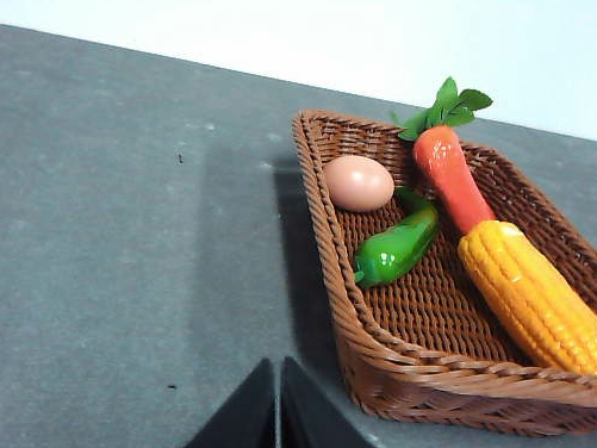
Prompt: How far are the spot at (49, 84) and the green pepper at (398, 249) from each other?
Response: 38.0 cm

Prompt: Find the basket. Give the pixel, then the depth in centimetres.
Response: (423, 380), 22.1 cm

Prompt: Relative to the camera, is the spot at (557, 2) farther off than the spot at (547, 443)? (Y/N)
Response: Y

Prompt: Where along the depth axis is the spot at (433, 150), counting from the camera?
Response: 44.2 cm

Prompt: Can you tell how far the corn is from the camera?
Response: 31.9 cm

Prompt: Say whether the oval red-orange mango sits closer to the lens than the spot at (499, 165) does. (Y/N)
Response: Not in view

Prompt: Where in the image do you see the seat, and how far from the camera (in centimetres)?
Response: No seat in this image

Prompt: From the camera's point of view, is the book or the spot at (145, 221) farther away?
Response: Can't see any book

